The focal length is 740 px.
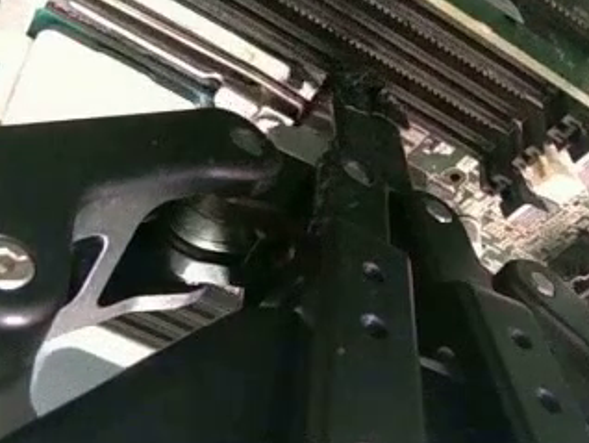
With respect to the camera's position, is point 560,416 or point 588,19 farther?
point 588,19

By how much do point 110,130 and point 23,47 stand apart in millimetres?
72

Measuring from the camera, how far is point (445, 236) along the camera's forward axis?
0.378ft

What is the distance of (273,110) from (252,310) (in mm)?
83

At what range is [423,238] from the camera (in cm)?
11.3

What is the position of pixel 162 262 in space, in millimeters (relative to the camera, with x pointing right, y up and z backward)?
(-19, -6, -109)

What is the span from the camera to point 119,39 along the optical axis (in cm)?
15.5

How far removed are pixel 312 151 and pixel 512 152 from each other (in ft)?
0.170

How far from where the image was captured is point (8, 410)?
0.069m

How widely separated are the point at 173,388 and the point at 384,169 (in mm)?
65

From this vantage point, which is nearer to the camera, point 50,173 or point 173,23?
point 50,173

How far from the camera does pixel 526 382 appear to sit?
0.084m

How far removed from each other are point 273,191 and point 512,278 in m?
0.040

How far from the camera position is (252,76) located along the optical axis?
15.9cm

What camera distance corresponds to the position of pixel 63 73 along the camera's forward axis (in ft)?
0.521

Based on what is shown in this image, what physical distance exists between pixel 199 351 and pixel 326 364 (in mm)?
14

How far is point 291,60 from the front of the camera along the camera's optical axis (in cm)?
15.4

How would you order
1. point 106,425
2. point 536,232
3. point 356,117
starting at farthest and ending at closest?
point 536,232 → point 356,117 → point 106,425

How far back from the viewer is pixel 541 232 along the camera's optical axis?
18.4 centimetres

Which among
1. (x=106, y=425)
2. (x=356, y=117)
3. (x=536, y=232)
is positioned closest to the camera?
(x=106, y=425)

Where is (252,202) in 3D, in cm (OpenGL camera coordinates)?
(-0.6, 0.3, -11.2)

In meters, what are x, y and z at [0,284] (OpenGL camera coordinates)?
(-0.027, -0.006, -0.068)
